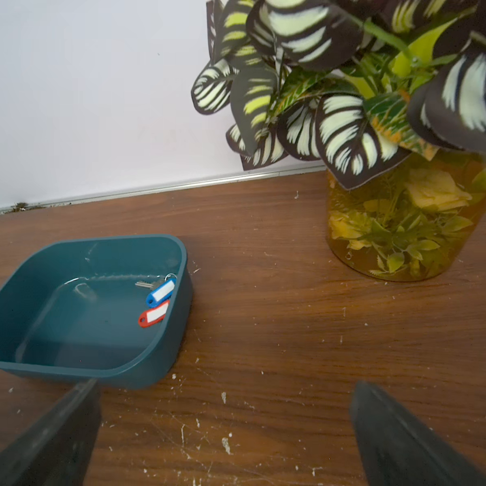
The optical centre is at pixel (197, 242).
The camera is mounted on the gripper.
from the fingertips to the red-tagged key, what's the x, y, z offset in cm? axes are x right, y up, z forward.
(-7.8, -3.6, 25.2)
